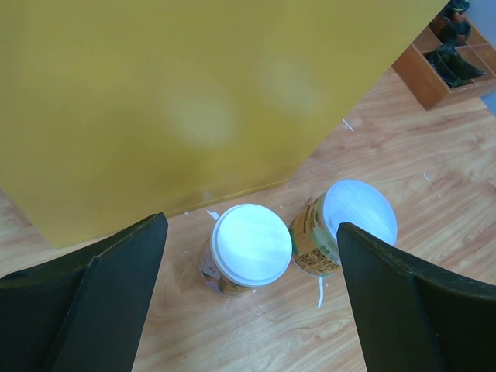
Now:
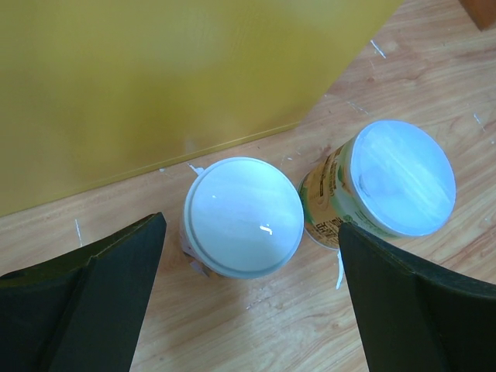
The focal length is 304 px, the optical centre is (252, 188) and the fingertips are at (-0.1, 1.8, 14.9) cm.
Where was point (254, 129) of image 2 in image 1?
[254, 184]
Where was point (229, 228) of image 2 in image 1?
[241, 251]
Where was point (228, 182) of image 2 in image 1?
[241, 220]
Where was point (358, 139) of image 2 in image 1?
[328, 192]
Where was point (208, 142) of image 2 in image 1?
[220, 193]
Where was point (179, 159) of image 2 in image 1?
[199, 205]
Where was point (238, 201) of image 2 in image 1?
[248, 233]
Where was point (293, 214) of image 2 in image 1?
[284, 243]
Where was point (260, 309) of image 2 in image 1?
[260, 321]
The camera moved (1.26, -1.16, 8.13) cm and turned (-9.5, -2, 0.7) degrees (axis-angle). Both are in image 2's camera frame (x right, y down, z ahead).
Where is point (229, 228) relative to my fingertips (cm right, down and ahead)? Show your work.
Match in image 1: (241, 251)
Lens distortion: small
Without the rotation = (241, 251) rotated by (9.5, 2, -0.7) degrees = (252, 200)
Parallax in y = 200 - 228 = -28 px
Pixels from centre = 200 - 188 = 12 px
Depth = (focal length * move down - pixels from centre * move ahead) / parallax = (304 * (-1.16) - 12 * 8.13) / (-28) = (-352.64 - 97.56) / (-28) = -450.2 / (-28) = 16.1 cm
Right of the camera = (x - centre x) * depth / focal length = (229 - 252) * 16.1 / 304 = -1.2 cm
Down from the camera = (y - centre y) * depth / focal length = (228 - 188) * 16.1 / 304 = 2.1 cm
From the fingertips = (right, down, depth) - fingertips = (-1.2, 2.1, 16.1) - (-0.1, 1.8, 14.9) = (-1.1, 0.3, 1.2) cm
Between the fingers? maybe
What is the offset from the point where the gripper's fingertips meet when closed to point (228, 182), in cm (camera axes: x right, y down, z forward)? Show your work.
Match in image 1: (241, 220)
Lens distortion: small
Without the rotation = (241, 220) rotated by (9.5, 2, -0.7) degrees = (252, 170)
Parallax in x = 252 - 228 = 24 px
Pixels from centre = 252 - 252 = 0 px
Depth = (focal length * move right - pixels from centre * move ahead) / parallax = (304 * 1.26 - 0 * 8.13) / 24 = (383.04 - 0) / 24 = 383.04 / 24 = 16.0 cm
Right of the camera = (x - centre x) * depth / focal length = (228 - 252) * 16.0 / 304 = -1.3 cm
Down from the camera = (y - centre y) * depth / focal length = (182 - 188) * 16.0 / 304 = -0.3 cm
From the fingertips = (right, down, depth) - fingertips = (-1.3, -0.3, 16.0) - (-0.1, 1.8, 14.9) = (-1.2, -2.1, 1.1) cm
Between the fingers? no
